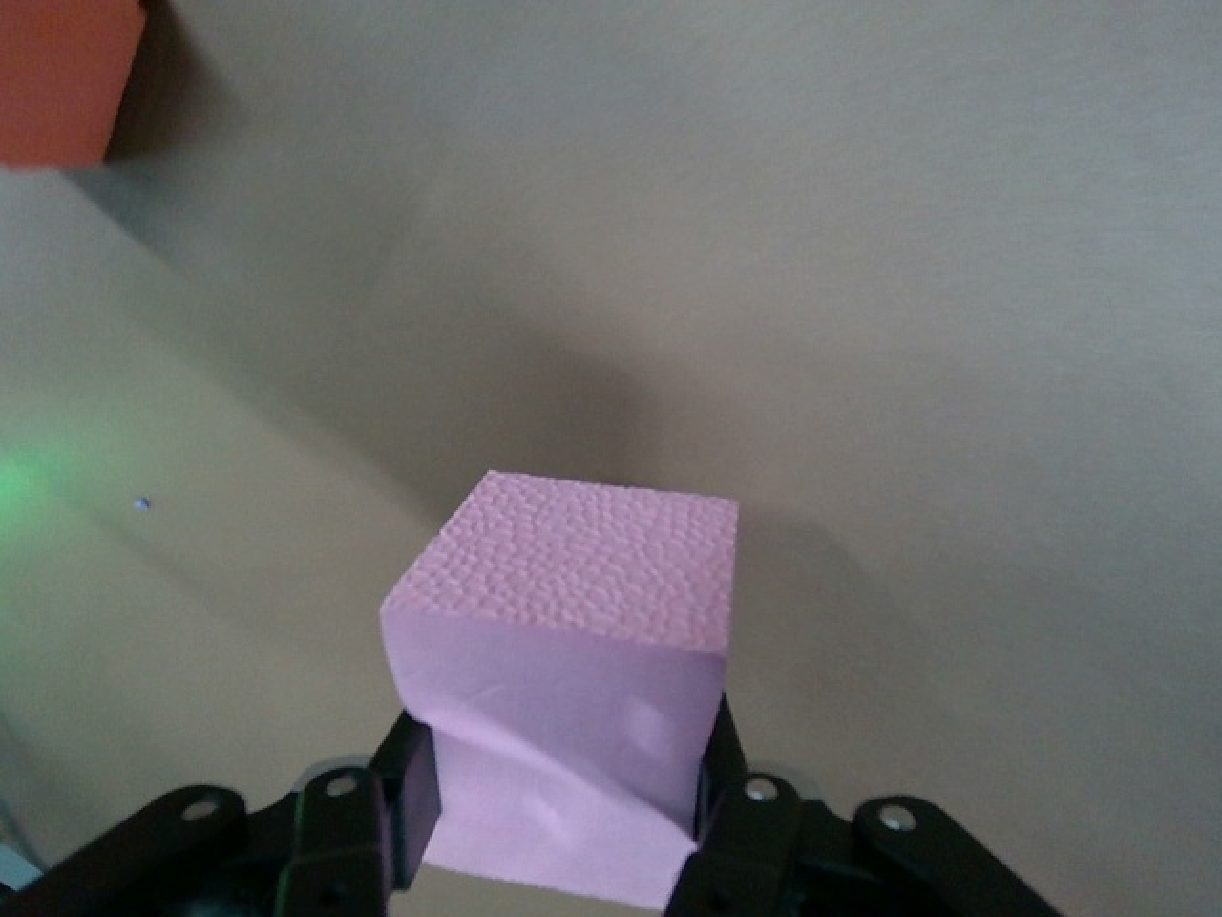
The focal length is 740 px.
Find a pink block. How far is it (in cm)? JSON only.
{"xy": [558, 625], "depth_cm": 12.1}
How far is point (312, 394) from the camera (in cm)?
24.7
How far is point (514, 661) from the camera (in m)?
0.125
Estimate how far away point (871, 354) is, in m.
0.192
